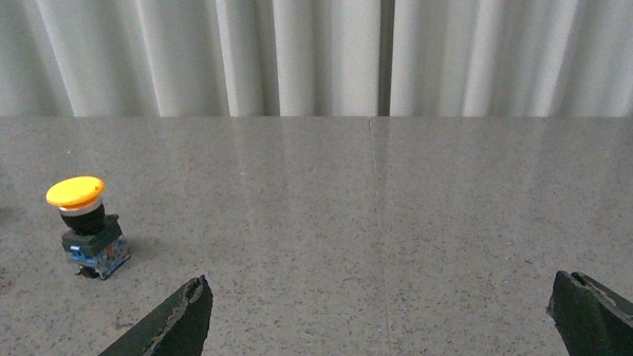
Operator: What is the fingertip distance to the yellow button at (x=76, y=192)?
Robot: 11.4 in
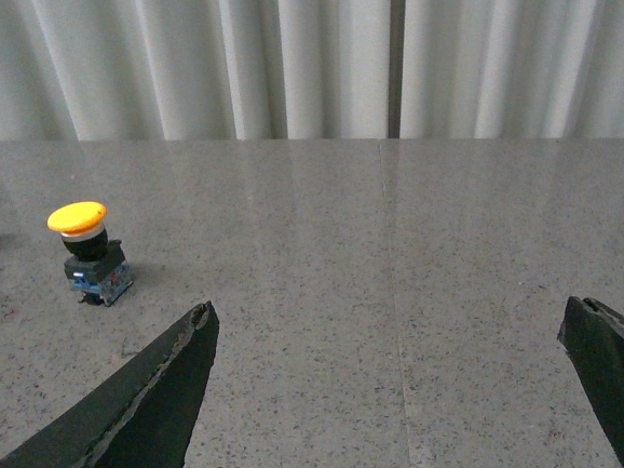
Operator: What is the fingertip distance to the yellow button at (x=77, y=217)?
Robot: 11.4 in
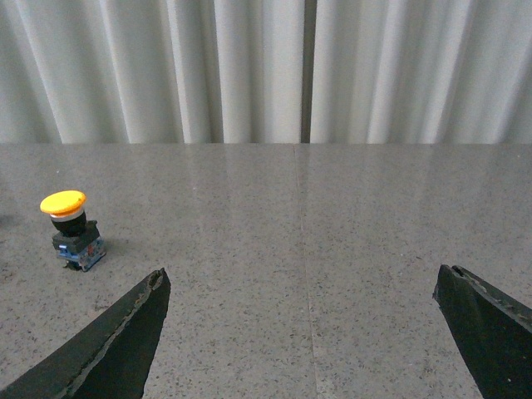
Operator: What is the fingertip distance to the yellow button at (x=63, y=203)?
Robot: 11.5 in
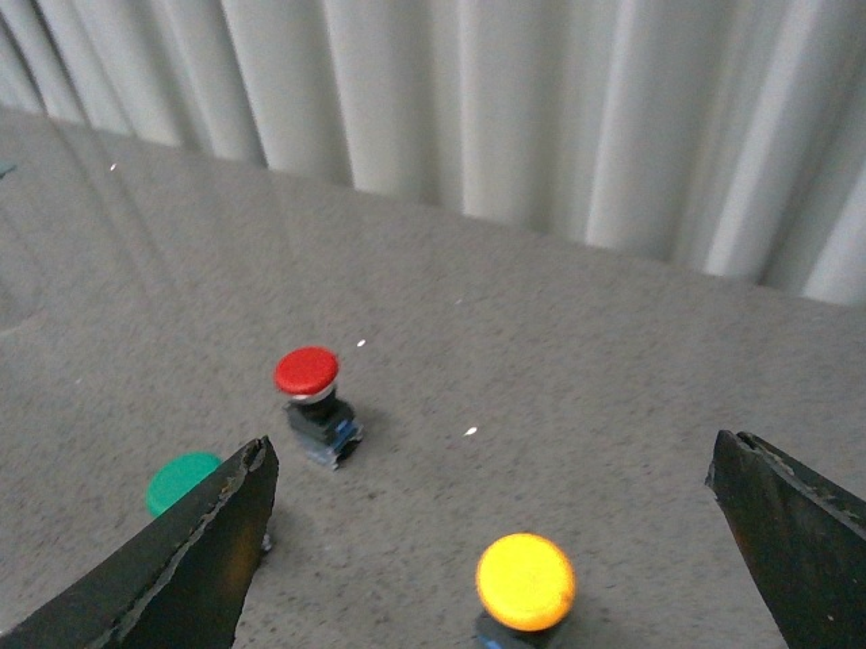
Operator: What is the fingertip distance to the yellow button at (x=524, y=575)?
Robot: 5.6 in
